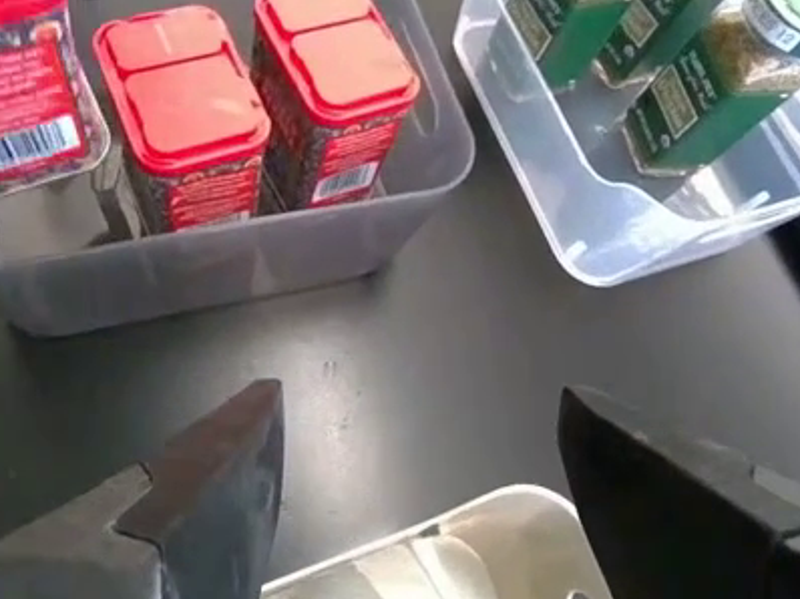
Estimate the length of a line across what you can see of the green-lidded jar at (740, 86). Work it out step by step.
True size ≈ 5.0 cm
Edge pixels: (698, 37), (765, 115)
Size in the image = √((765 - 698)² + (115 - 37)²) = 103 px
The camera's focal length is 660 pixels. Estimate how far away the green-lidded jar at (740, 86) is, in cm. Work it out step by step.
Depth = focal length · true size / size in the image = 660 · 5.0 / 103 = 32.0 cm
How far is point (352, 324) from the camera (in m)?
0.309
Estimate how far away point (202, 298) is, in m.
0.279
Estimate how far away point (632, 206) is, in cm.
27.7
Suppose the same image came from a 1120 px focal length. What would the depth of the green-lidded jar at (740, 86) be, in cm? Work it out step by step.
Depth = focal length · true size / size in the image = 1120 · 5.0 / 103 = 54.4 cm
